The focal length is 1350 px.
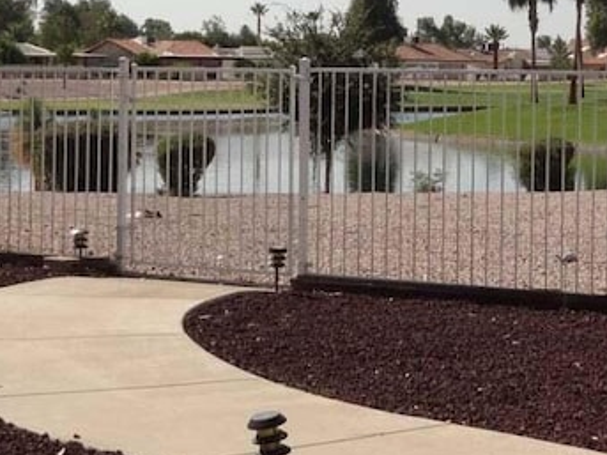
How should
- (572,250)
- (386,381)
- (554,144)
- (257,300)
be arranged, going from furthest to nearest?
(554,144) > (572,250) > (257,300) > (386,381)

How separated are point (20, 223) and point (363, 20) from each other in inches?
519

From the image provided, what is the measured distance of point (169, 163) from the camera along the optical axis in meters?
16.4

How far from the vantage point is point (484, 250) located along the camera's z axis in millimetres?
12614

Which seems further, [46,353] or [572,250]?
[572,250]

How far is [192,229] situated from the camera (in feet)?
45.6

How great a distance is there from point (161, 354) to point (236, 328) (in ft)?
2.89

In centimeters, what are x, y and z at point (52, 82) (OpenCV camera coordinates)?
(-280, -162, 1522)

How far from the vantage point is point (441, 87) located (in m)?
11.9

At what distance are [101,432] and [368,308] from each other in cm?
340

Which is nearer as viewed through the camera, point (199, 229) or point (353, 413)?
point (353, 413)

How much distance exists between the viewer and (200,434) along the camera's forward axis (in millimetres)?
6595

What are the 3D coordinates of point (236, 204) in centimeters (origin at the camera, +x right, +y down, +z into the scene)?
(-89, -31, 1793)

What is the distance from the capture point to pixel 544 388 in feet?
24.2

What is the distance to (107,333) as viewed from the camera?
9062mm

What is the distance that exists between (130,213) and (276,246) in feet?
5.20

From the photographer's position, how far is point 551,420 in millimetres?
6770

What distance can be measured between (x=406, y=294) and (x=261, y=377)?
2618 millimetres

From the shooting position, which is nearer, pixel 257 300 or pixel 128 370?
pixel 128 370

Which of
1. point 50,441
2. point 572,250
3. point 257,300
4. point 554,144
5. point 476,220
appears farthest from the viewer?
point 554,144

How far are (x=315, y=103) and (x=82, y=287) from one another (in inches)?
421

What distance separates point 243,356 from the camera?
833cm

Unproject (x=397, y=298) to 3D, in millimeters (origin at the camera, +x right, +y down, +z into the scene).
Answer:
(708, 534, 10179)
